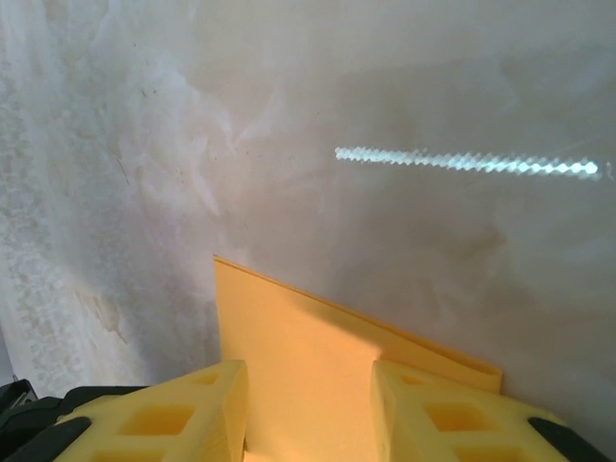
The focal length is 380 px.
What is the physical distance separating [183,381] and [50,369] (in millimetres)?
399

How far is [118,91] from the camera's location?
15.0 cm

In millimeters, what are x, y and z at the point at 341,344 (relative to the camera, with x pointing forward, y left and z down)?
(99, -9, 29)

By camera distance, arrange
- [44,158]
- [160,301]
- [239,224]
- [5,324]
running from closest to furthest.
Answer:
[239,224] → [160,301] → [44,158] → [5,324]

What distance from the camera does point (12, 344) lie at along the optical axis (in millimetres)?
524

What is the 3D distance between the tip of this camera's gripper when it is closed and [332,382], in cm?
1.4

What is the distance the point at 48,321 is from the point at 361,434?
33.9 cm

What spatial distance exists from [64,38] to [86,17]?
0.029m

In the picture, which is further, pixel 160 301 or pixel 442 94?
pixel 160 301

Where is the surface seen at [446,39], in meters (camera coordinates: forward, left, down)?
(0.066, -0.024, -0.034)

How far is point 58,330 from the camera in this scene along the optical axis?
1.038ft

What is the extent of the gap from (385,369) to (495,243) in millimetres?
36

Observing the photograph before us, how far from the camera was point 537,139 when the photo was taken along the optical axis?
0.060 meters

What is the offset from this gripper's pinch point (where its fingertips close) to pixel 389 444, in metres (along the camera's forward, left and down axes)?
(-0.018, -0.016, 0.007)

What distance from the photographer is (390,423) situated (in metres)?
0.074

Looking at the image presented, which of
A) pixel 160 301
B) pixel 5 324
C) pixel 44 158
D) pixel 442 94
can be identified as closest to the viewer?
pixel 442 94

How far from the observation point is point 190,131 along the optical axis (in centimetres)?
12.3

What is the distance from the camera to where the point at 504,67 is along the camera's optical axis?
0.061 meters

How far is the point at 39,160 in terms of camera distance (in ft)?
0.793

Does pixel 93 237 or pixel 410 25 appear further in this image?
pixel 93 237

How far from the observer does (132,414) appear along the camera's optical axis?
67mm

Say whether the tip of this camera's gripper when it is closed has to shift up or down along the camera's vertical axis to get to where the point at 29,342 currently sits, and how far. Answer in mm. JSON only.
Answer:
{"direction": "down", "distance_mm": 86}

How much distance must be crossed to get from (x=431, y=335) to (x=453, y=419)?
0.66 inches

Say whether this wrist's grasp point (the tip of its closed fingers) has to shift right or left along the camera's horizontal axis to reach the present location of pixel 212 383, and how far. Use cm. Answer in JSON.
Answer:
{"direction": "left", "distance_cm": 2.0}

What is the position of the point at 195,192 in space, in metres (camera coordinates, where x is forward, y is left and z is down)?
(0.129, 0.038, -0.015)

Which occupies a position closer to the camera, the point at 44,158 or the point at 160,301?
the point at 160,301

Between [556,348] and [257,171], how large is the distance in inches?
3.14
